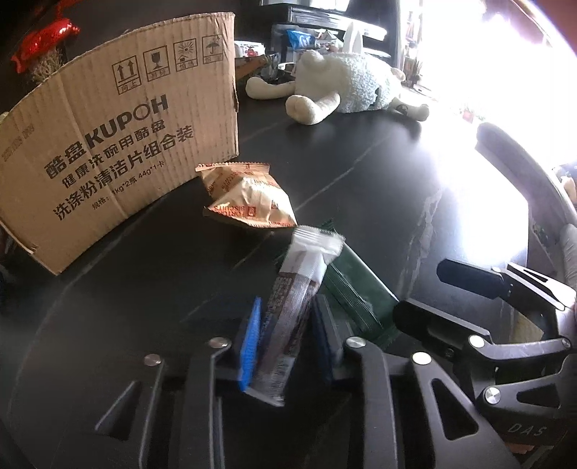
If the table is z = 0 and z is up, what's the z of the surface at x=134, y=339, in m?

Around 0.000 meters

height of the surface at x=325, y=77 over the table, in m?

Around 0.058 meters

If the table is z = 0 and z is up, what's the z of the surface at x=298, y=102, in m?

Around 0.035 meters

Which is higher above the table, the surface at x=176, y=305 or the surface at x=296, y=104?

The surface at x=296, y=104

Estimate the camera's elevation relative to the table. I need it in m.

Around 0.134 meters

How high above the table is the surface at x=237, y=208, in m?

Around 0.030 meters

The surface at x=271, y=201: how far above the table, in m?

Around 0.026 meters

